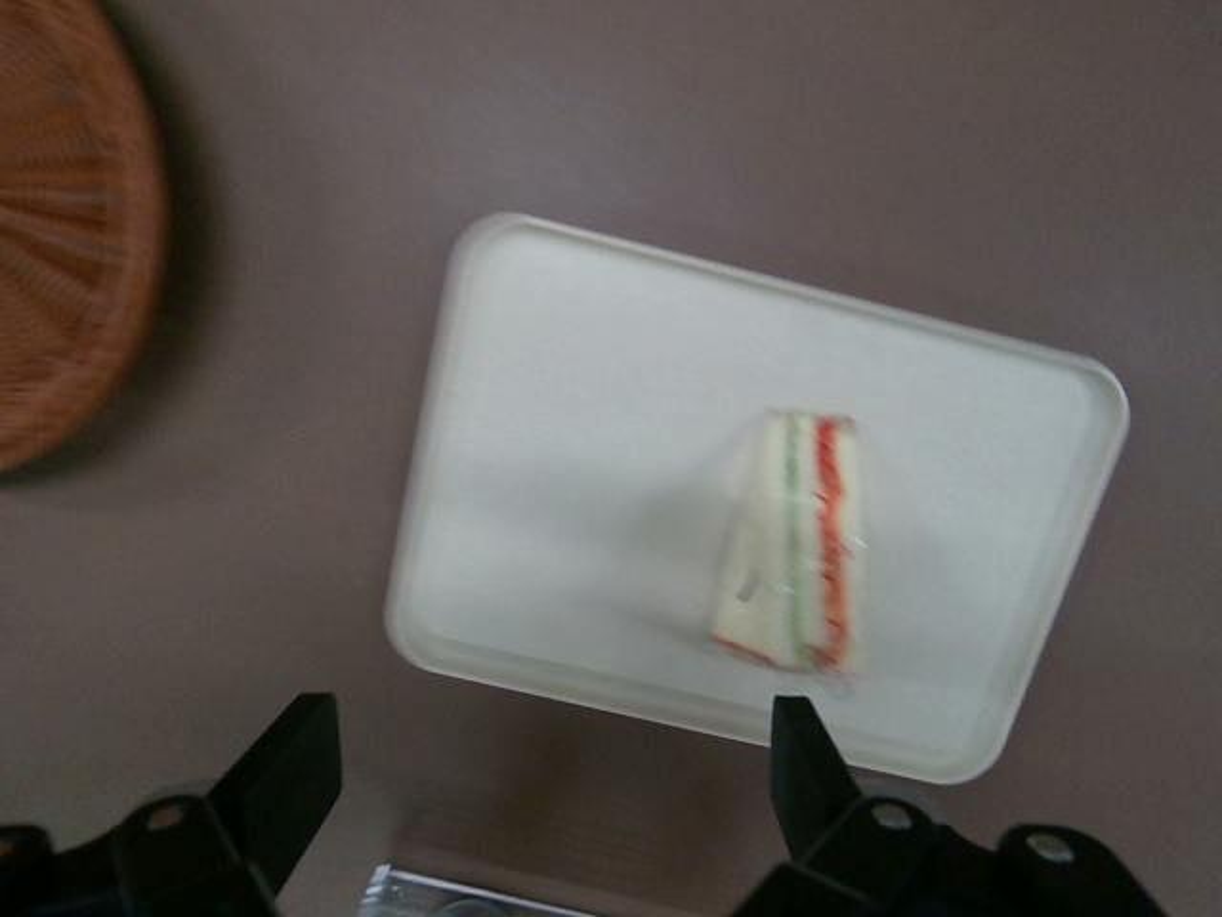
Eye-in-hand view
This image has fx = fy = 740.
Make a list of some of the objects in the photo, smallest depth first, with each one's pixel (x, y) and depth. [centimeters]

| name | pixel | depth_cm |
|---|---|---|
| brown wicker basket | [83, 195] | 38.0 |
| white plastic tray | [596, 402] | 41.4 |

